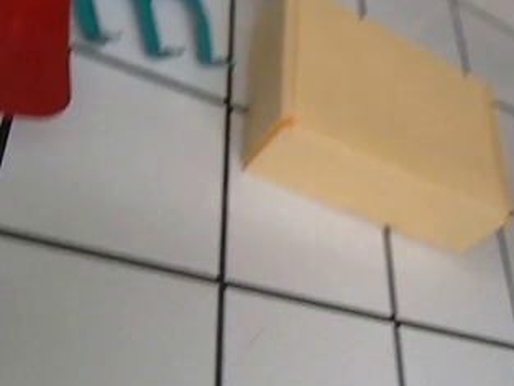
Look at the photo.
Along the camera's viewing axis, the yellow box located at [365, 122] is 33 cm out.
